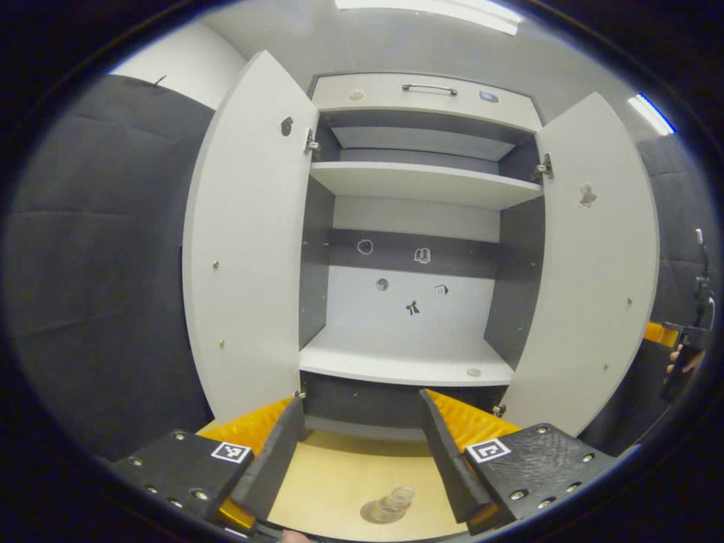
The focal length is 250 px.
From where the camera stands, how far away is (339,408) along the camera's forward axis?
0.550 meters

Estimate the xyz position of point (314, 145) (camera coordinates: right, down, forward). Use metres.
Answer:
(-0.093, -0.287, 0.418)

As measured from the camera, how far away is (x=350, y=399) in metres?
0.597

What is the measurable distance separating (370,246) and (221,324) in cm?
51.3

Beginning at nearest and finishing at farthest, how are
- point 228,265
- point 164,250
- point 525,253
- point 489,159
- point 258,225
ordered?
1. point 228,265
2. point 258,225
3. point 525,253
4. point 489,159
5. point 164,250

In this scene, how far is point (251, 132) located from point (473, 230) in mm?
613

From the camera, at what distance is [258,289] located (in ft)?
1.025

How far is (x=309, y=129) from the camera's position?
39.1 cm

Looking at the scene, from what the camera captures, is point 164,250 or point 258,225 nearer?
point 258,225

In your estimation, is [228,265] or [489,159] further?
[489,159]

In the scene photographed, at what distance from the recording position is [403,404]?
1.887 ft

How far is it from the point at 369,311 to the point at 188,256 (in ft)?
1.914

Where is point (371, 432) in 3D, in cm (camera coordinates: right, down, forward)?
(2.4, 43.7, 45.6)

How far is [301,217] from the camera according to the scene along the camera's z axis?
1.406 ft

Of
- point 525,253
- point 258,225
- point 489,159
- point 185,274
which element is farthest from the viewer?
point 489,159

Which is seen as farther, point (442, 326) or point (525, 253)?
point (442, 326)

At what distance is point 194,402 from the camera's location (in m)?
0.739

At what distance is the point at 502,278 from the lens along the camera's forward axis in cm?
58.3

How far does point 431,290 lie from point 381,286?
0.488ft

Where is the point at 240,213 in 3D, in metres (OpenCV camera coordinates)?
(-0.145, -0.079, 0.256)

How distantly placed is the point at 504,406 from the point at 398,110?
765 mm

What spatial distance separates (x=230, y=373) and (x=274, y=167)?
0.330m

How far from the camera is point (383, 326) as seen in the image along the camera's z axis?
28.18 inches
